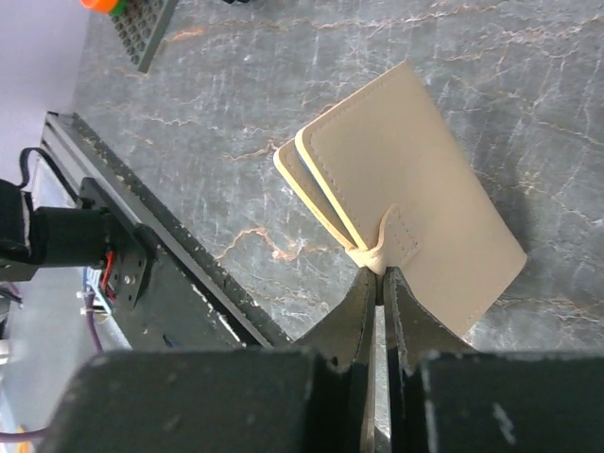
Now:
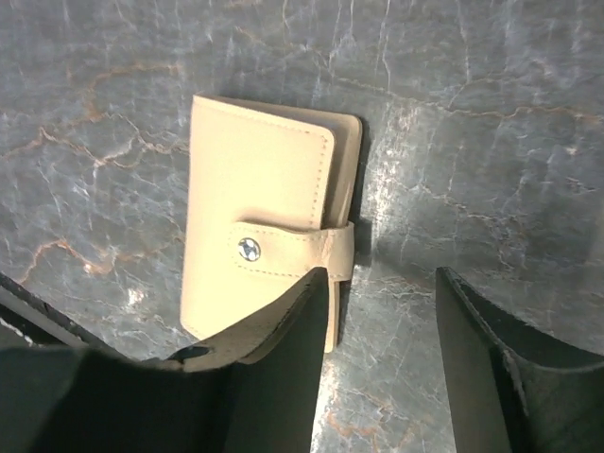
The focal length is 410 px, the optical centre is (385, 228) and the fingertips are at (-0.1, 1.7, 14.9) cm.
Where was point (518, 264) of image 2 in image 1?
out of view
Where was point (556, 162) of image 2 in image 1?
out of view
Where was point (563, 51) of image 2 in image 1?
out of view
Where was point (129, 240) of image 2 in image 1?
[317, 235]
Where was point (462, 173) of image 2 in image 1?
out of view
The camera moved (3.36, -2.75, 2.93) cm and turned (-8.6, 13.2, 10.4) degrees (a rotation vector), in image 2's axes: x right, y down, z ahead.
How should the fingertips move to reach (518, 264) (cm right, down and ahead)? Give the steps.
In image 1: out of view, so can't triangulate
Depth ≈ 14.9 cm
Right of the camera = (x - centre x) · depth / focal length = (518 - 385) · 14.9 / 410 = 4.8 cm
Down from the camera = (y - centre y) · depth / focal length = (264 - 228) · 14.9 / 410 = 1.3 cm
From the fingertips = (right, down, depth) - fingertips = (4.8, 1.3, 14.9) - (-0.1, 1.7, 14.9) = (4.9, -0.4, 0.0) cm
If I closed now, would that point be between the fingertips? maybe
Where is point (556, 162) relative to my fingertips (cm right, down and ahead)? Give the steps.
In image 1: out of view, so can't triangulate
Depth ≈ 13.8 cm
Right of the camera = (x - centre x) · depth / focal length = (556 - 385) · 13.8 / 410 = 5.8 cm
Down from the camera = (y - centre y) · depth / focal length = (162 - 228) · 13.8 / 410 = -2.2 cm
From the fingertips = (right, down, depth) - fingertips = (5.8, -2.2, 13.8) - (-0.1, 1.7, 14.9) = (5.9, -3.9, -1.1) cm
If I closed now, would that point be between the fingertips? no
